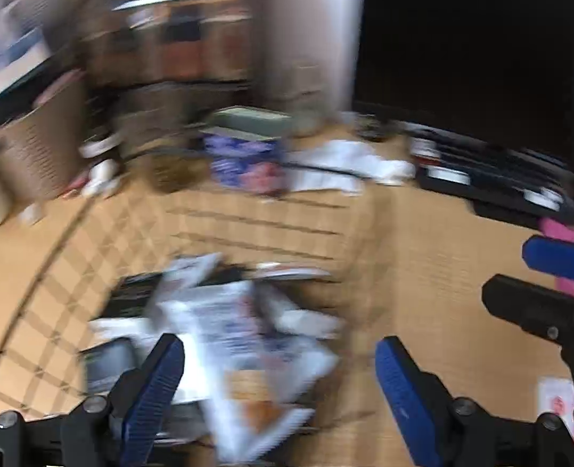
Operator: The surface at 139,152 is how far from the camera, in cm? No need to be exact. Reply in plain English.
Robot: Estimated at 34 cm.
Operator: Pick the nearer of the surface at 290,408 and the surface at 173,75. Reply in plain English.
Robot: Pretty sure it's the surface at 290,408.
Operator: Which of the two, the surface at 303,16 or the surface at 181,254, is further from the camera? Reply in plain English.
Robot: The surface at 303,16 lies farther out.
